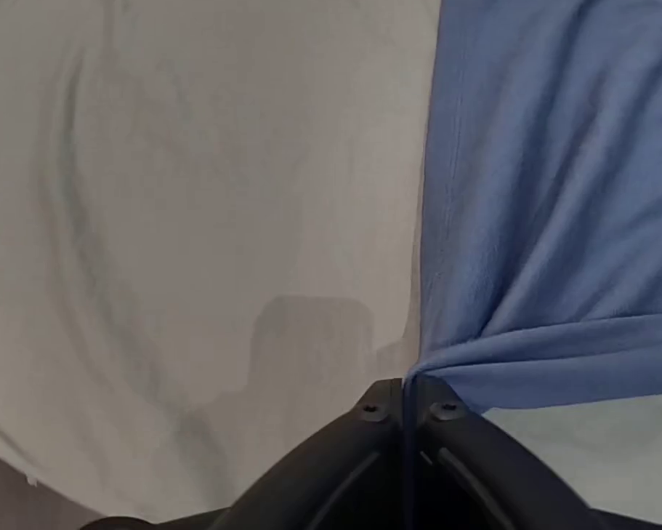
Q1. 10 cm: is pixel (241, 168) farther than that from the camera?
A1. Yes.

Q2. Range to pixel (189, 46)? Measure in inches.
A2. 10.7 in.

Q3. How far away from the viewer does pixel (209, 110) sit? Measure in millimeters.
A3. 251 mm.

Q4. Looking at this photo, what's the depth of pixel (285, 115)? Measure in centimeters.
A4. 24.2 cm.

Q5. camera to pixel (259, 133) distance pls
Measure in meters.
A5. 0.240 m.

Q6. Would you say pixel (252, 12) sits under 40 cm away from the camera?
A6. Yes.

